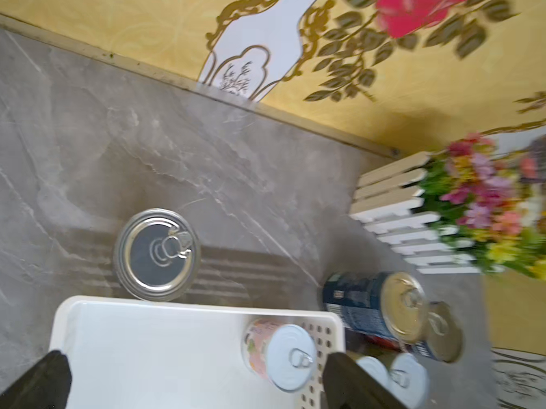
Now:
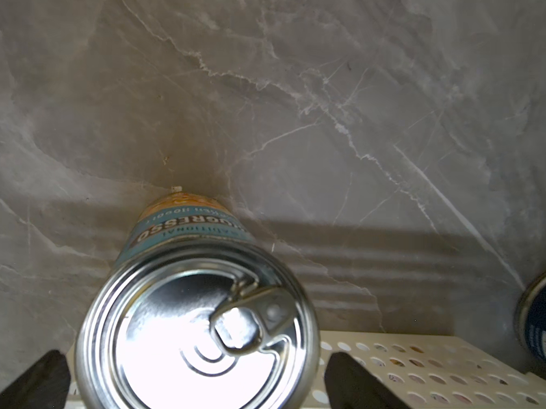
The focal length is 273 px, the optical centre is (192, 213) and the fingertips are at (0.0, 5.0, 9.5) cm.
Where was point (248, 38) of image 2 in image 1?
[174, 160]
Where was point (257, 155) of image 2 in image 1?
[180, 211]
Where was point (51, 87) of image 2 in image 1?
[80, 172]
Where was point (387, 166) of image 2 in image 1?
[241, 220]
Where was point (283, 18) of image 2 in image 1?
[189, 154]
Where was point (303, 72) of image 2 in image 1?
[199, 176]
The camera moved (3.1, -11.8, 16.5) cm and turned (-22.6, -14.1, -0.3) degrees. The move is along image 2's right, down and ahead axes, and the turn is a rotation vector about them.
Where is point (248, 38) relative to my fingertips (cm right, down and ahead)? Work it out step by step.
Same point in image 1: (174, 160)
Lens distortion: small
With the camera's turn undone = (174, 160) rotated by (22.6, 14.1, 0.3) degrees = (246, 29)
Shift in y = 29 - 38 = -9 px, too small to triangulate
Estimated depth: about 18.5 cm
Right of the camera: about 3.8 cm
Down from the camera: about -11.1 cm
Offset = (right, down, depth) - fingertips = (3.8, -11.1, 18.5) - (0.0, 5.0, 9.5) = (3.8, -16.1, 9.0) cm
Between the fingers? no
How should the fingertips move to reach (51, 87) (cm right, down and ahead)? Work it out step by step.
Same point in image 1: (80, 172)
Lens distortion: small
With the camera's turn undone = (80, 172) rotated by (22.6, 14.1, 0.3) degrees = (143, 55)
Shift in x = 143 - 51 = 92 px
Pixels from centre = 143 - 192 = -49 px
Depth = (focal length * move right - pixels from centre * move ahead) / shift = (273 * 3.1 - (-49) * 16.5) / 92 = (846.3 - (-808.5)) / 92 = 1654.8 / 92 = 18.0 cm
Right of the camera: about -9.4 cm
Down from the camera: about -7.8 cm
Offset = (right, down, depth) - fingertips = (-9.4, -7.8, 18.0) - (0.0, 5.0, 9.5) = (-9.4, -12.8, 8.5) cm
Between the fingers? no
